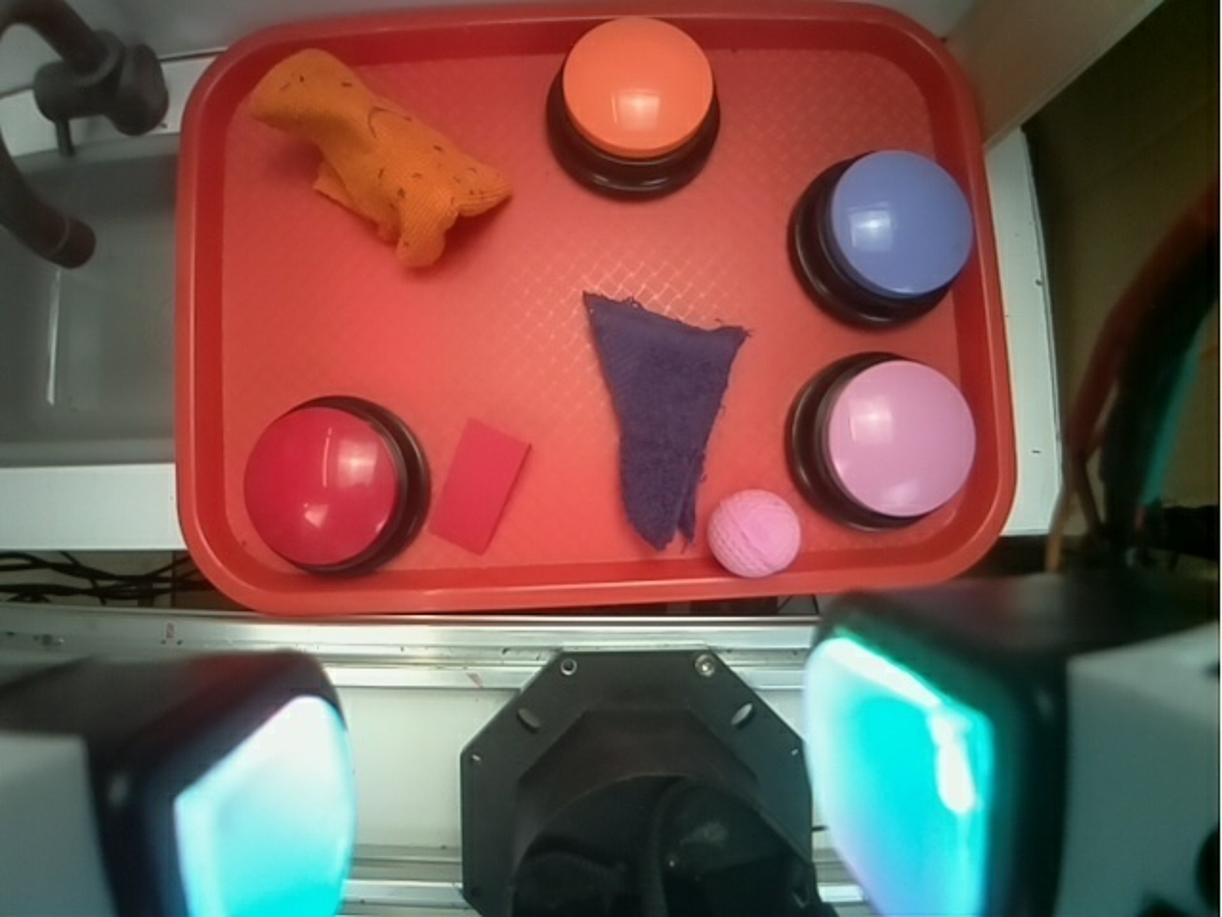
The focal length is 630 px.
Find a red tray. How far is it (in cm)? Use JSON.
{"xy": [516, 344], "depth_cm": 31.1}
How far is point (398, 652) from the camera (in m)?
0.293
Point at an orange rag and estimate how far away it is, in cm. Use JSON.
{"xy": [380, 153], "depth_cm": 26.3}
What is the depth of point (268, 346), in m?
0.308
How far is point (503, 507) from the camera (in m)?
0.303
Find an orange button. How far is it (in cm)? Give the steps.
Pixel: (636, 96)
Edge pixels: (562, 88), (715, 88)
Span in pixels = 715 − 562 = 153 px
Real span ≈ 7.2 cm
Distance from the camera = focal length × real span / span in pixels = 630 × 7.2 / 153 = 29.6 cm
